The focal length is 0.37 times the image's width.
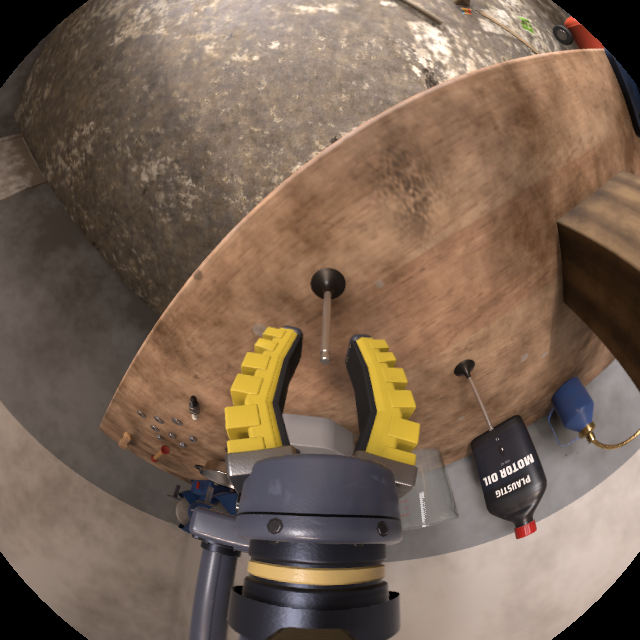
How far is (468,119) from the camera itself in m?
0.101

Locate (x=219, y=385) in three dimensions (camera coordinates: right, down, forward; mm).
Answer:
(-127, 83, 274)

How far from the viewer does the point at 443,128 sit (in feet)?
0.359

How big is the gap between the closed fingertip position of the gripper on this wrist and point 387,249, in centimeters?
10.1

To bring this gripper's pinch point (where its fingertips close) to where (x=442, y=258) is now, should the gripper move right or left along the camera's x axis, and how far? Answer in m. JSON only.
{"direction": "right", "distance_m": 0.095}

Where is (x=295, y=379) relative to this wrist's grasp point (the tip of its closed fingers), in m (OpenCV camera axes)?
(-0.029, 0.043, 0.136)

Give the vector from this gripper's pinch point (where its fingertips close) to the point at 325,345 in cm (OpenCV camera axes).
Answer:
(0.1, -0.9, 0.4)

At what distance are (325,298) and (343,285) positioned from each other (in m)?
0.027

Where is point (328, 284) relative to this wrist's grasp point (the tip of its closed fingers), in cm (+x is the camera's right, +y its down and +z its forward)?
(0.4, -4.9, 5.7)

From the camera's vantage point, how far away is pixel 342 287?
7.27 inches

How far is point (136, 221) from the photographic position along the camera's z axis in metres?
0.960

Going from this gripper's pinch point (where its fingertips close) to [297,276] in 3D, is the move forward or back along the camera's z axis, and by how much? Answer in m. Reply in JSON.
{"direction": "forward", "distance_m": 0.064}

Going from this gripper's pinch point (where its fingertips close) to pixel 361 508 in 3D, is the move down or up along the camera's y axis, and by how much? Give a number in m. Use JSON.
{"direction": "down", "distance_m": 0.021}

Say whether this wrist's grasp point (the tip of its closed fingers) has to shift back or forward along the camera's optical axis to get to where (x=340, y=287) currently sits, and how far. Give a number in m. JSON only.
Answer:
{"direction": "forward", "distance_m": 0.063}

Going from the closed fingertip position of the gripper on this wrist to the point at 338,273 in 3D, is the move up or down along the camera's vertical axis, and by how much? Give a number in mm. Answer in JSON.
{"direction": "up", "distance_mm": 58}

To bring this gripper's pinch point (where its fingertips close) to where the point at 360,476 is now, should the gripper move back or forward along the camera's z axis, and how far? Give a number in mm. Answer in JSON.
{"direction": "back", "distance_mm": 70}

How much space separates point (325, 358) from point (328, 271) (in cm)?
8.3

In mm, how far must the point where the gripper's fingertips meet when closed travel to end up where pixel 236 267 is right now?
113

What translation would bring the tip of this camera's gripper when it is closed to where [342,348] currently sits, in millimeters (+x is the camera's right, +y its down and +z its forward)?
(19, 5, 106)
